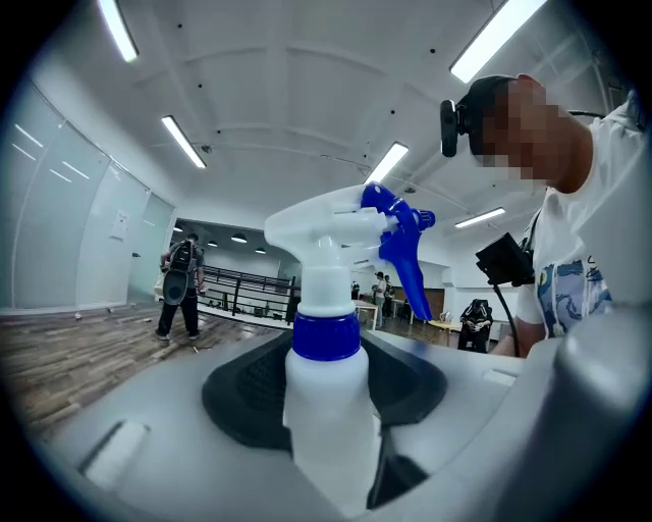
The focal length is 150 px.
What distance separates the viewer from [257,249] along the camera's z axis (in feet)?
16.486

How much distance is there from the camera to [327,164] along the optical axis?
2.902 meters

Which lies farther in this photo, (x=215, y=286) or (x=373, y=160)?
(x=215, y=286)

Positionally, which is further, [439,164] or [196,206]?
[196,206]

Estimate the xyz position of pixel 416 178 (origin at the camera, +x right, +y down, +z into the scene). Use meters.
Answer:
(1.822, -1.584, 2.613)

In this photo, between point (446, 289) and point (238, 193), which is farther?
point (446, 289)

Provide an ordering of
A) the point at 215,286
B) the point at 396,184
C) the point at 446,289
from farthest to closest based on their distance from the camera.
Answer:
the point at 446,289
the point at 215,286
the point at 396,184

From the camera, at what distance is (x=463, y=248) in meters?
3.754

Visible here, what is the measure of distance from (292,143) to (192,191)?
2.985 meters

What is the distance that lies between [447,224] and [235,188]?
5931 millimetres

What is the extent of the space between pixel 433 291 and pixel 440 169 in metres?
3.943

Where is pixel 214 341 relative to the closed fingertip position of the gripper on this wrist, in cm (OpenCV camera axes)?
(-170.4, 122.4, 178.7)

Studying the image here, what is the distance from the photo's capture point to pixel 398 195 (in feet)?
10.867

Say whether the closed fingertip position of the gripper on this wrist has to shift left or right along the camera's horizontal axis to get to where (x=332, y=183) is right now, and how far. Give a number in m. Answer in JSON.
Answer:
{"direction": "right", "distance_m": 0.173}

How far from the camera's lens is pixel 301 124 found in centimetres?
213.4

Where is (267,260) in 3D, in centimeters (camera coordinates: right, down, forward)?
(-199.2, 8.3, 514.5)

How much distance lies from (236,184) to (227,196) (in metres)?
0.400

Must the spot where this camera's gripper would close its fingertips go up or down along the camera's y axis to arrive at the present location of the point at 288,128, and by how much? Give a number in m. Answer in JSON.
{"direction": "up", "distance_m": 2.350}

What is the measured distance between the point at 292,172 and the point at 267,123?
120.4 cm

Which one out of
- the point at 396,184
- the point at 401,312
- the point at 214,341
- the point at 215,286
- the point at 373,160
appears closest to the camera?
the point at 214,341

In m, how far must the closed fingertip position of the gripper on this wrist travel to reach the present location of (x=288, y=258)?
5.292

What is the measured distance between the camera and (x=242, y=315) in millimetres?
3299

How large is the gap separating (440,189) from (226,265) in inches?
255.68

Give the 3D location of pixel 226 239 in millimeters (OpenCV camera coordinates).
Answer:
(-3481, -675, 4902)

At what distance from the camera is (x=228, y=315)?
3062 mm

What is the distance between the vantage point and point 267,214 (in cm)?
344.9

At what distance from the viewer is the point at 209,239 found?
15.623 feet
